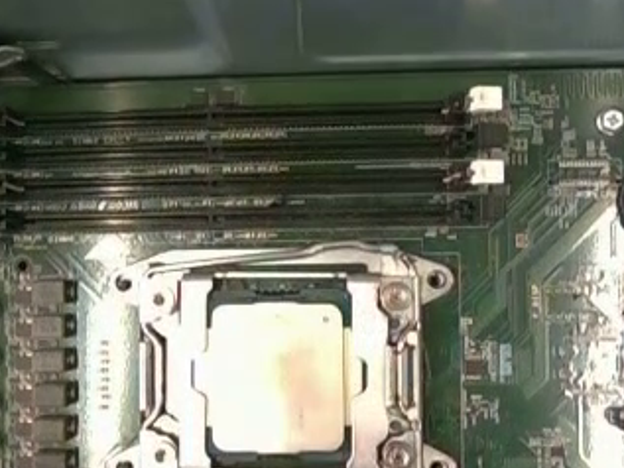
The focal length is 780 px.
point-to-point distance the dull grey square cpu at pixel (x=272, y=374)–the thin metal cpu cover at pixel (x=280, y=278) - 2.9cm
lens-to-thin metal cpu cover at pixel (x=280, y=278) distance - 23.2cm
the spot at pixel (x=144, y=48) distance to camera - 22.2cm
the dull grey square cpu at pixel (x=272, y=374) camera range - 22.4cm
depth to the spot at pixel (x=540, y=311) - 23.3cm
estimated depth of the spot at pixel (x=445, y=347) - 23.2cm
